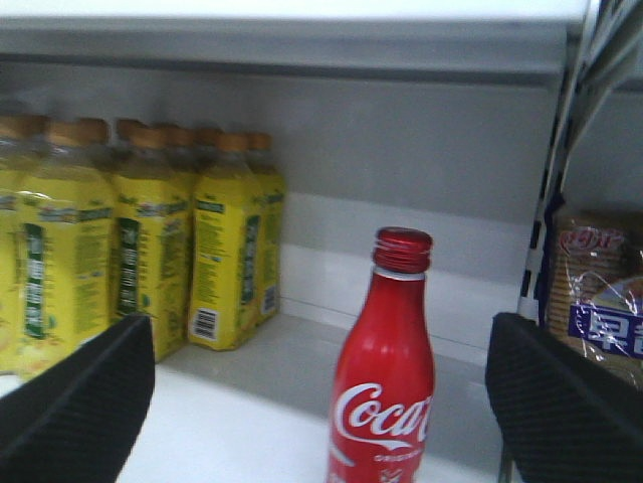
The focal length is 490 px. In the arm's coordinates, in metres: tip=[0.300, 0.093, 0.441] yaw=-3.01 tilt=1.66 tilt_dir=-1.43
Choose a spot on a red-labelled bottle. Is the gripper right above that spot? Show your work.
Red-labelled bottle: at (385, 374)
Spot straight below the gripper: below the image
Gap right in the image ≈ 0.036 m
Gap up in the image ≈ 0.105 m
Image right, in the arm's axes = (cos(yaw), sin(yaw)) = (cos(-3.01), sin(-3.01)) = (-0.991, -0.131)
Image up, in the arm's axes = (-sin(yaw), cos(yaw)) = (0.131, -0.991)
Move = gap right * image right + gap up * image up = 0.036 * (-0.991, -0.131) + 0.105 * (0.131, -0.991) = (-0.022, -0.109) m
New position = tip + move = (0.300, 0.093) + (-0.022, -0.109) = (0.278, -0.016) m
Length of the move = sqrt((-0.022)^2 + (-0.109)^2) = 0.111 m
Lined up (within 0.02 m)? 0.111 >= 0.02, so no
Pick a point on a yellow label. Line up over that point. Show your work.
Yellow label: at (153, 215)
Spot straight below the gripper: below the image
Gap right in the image ≈ -0.141 m
Gap up in the image ≈ 0.311 m
Image right, in the arm's axes = (cos(yaw), sin(yaw)) = (cos(-3.01), sin(-3.01)) = (-0.991, -0.131)
Image up, in the arm's axes = (-sin(yaw), cos(yaw)) = (0.131, -0.991)
Move = gap right * image right + gap up * image up = -0.141 * (-0.991, -0.131) + 0.311 * (0.131, -0.991) = (0.180, -0.290) m
New position = tip + move = (0.300, 0.093) + (0.180, -0.290) = (0.480, -0.197) m
Length of the move = sqrt(0.180^2 + (-0.290)^2) = 0.341 m
Lined up before moving (within 0.02 m)? 0.341 >= 0.02, so no
